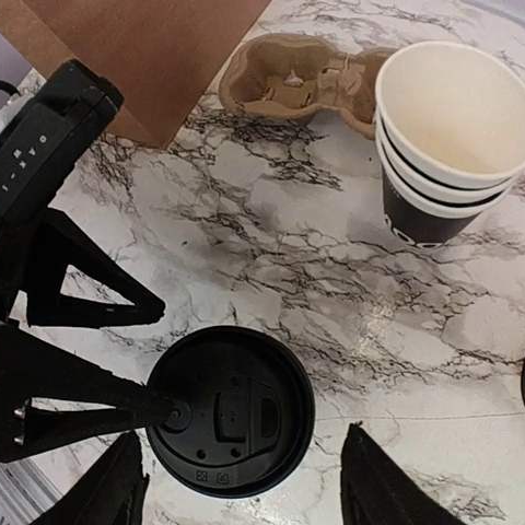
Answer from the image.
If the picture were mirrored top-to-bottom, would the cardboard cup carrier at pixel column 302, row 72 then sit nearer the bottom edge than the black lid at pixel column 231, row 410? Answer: Yes
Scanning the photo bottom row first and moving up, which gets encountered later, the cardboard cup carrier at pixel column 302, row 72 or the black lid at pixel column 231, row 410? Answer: The cardboard cup carrier
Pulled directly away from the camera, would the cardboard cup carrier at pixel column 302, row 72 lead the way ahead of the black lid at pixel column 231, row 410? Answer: Yes
